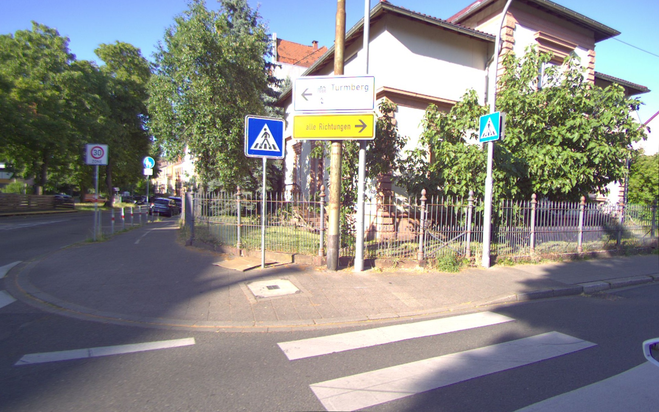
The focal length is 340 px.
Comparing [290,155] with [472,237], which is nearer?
[472,237]

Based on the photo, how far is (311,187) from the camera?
17.3m

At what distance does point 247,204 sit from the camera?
801 inches

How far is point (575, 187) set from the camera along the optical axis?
1078 centimetres

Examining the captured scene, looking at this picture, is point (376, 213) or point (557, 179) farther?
point (376, 213)

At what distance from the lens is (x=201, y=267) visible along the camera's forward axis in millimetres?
7003

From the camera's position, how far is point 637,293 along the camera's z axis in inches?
261

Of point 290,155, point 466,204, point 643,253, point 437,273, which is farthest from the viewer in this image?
point 290,155

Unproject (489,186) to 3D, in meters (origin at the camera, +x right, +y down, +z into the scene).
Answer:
(4.07, -0.54, 8.71)

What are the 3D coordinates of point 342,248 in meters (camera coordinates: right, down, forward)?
(0.25, 0.95, 8.44)

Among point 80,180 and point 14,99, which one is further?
point 80,180

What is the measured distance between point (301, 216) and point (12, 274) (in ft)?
29.6

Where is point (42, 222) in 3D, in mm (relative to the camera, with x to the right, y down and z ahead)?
(-14010, 639, 16363)

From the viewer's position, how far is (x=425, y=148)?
39.2ft

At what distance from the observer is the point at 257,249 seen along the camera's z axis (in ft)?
25.5

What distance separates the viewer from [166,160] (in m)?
11.7

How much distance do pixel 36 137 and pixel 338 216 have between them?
23415 millimetres

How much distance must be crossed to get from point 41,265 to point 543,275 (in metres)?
10.9

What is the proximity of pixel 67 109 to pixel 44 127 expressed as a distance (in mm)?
8212

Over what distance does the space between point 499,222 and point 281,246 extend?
6009mm

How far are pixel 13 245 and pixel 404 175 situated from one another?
1141 cm

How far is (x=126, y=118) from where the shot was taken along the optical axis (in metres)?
32.1

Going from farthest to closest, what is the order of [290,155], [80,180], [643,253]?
1. [80,180]
2. [290,155]
3. [643,253]
